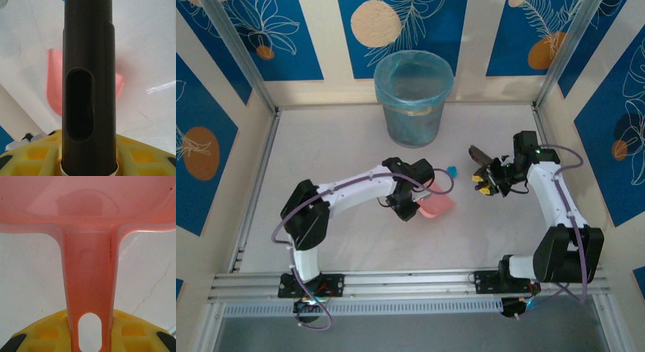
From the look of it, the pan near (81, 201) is 11 cm from the camera.
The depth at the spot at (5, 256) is 15 cm.
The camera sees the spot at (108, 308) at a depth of 7 cm.
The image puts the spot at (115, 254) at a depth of 6 cm.
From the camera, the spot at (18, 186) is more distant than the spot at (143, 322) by 4 cm.
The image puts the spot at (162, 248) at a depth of 15 cm.
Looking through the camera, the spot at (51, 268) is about 16 cm away.
